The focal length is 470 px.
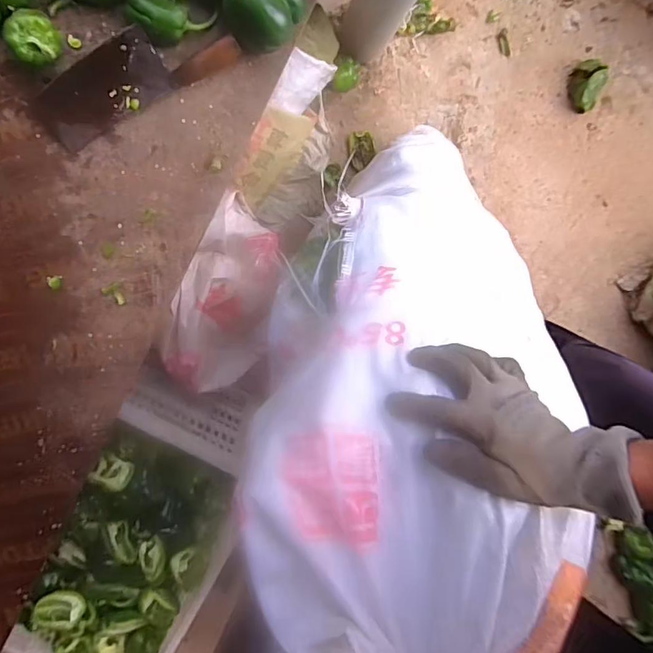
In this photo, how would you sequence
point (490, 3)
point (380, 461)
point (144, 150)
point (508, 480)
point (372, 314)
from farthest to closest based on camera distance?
point (490, 3) → point (144, 150) → point (372, 314) → point (380, 461) → point (508, 480)

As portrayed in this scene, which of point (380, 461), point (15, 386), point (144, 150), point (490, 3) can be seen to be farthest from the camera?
point (490, 3)

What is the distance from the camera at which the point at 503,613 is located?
414 mm

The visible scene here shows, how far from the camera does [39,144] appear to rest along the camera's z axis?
1.851 ft

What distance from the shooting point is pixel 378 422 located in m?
0.448

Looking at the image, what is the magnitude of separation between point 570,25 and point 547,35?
4.5 centimetres

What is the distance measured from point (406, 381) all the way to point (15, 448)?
0.612 m

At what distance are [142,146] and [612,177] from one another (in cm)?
91.9

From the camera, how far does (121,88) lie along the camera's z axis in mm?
527

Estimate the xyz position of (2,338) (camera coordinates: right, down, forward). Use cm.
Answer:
(-47.5, 1.4, 65.5)

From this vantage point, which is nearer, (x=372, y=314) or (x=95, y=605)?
(x=372, y=314)

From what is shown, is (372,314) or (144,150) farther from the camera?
(144,150)

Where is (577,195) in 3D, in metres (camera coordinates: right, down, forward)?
(0.504, -0.280, 1.000)

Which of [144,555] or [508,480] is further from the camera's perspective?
[144,555]

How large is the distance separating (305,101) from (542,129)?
0.498 meters

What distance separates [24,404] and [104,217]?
0.313 m

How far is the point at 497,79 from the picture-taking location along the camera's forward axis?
0.906m

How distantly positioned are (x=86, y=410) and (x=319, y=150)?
2.044ft

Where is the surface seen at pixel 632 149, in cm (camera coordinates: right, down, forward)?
(60.5, -36.8, 97.7)

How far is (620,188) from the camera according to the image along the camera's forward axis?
1002 mm

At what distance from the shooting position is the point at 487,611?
0.416 m

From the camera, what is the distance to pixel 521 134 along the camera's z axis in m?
0.950

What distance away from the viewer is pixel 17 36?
0.457 meters
